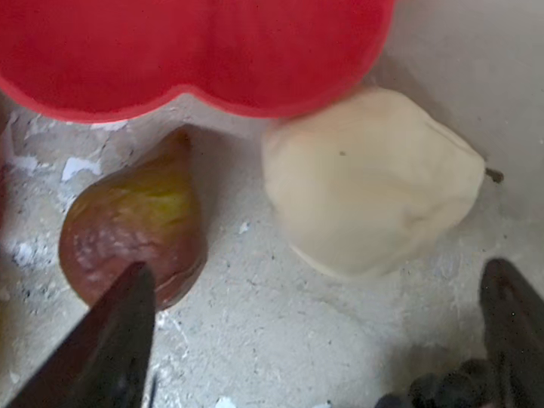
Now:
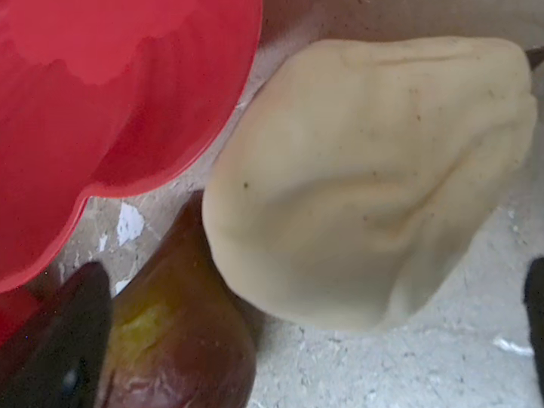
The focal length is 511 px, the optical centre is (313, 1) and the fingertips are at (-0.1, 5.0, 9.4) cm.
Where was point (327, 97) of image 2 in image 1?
[409, 131]
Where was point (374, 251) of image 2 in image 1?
[396, 231]
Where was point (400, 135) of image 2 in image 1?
[432, 175]
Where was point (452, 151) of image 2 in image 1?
[443, 198]
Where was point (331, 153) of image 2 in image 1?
[406, 164]
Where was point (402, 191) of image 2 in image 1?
[421, 205]
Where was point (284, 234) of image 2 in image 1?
[353, 197]
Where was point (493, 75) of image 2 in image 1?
[473, 170]
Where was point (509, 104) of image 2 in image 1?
[472, 190]
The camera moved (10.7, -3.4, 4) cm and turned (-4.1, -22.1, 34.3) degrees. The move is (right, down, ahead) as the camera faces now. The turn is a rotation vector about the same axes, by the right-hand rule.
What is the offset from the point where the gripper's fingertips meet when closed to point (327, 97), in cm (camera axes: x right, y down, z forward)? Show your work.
Match in image 1: (409, 131)
Lens distortion: small
With the camera's turn undone = (409, 131) rotated by (4.1, 22.1, -34.3) degrees = (687, -39)
Parallax in x = 687 - 327 = 360 px
Pixels from centre = 687 - 313 = 374 px
Depth = (focal length · move right - pixels from centre · move ahead) / parallax = (511 · 10.7 - 374 · 4) / 360 = (5467.7 - 1496) / 360 = 3971.7 / 360 = 11.0 cm
Right of the camera ≈ 0.3 cm
Down from the camera ≈ 1.9 cm
Offset = (right, down, depth) - fingertips = (0.3, 1.9, 11.0) - (-0.1, 5.0, 9.4) = (0.4, -3.1, 1.6) cm
Between the fingers? no
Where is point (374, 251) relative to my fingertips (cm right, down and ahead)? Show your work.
Match in image 1: (396, 231)
Lens distortion: small
With the camera's turn undone = (396, 231) rotated by (4.1, 22.1, -34.3) degrees = (742, 67)
Parallax in x = 742 - 374 = 368 px
Pixels from centre = 742 - 313 = 429 px
Depth = (focal length · move right - pixels from centre · move ahead) / parallax = (511 · 10.7 - 429 · 4) / 368 = (5467.7 - 1716) / 368 = 3751.7 / 368 = 10.2 cm
Right of the camera ≈ 1.2 cm
Down from the camera ≈ 4.7 cm
Offset = (right, down, depth) - fingertips = (1.2, 4.7, 10.2) - (-0.1, 5.0, 9.4) = (1.3, -0.3, 0.8) cm
Between the fingers? maybe
